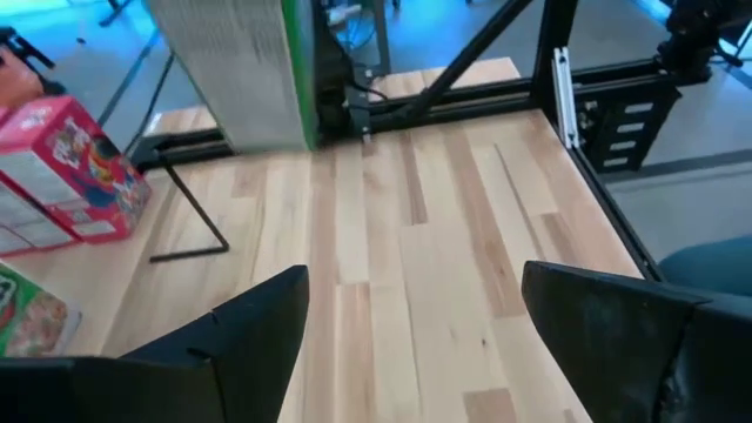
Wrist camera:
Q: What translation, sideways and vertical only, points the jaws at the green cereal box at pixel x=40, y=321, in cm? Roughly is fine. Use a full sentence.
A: To line the gripper up with the green cereal box at pixel x=40, y=321, it should move 27 cm to the left and 12 cm down.
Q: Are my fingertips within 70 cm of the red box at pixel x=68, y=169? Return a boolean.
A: true
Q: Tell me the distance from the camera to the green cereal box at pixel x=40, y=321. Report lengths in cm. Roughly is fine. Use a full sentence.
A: From the viewpoint of this photo, the green cereal box at pixel x=40, y=321 is 28 cm away.
